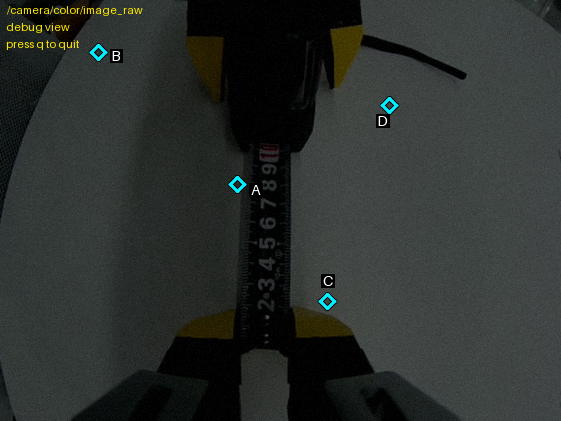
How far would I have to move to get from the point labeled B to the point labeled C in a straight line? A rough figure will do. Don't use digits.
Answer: three hundred six millimetres
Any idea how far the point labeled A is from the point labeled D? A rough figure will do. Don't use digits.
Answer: one hundred nineteen millimetres
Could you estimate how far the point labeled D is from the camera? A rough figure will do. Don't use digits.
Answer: one hundred sixty-three millimetres
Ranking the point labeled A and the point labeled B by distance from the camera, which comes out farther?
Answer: the point labeled B
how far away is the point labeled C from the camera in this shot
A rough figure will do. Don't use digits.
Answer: one hundred thirty-one millimetres
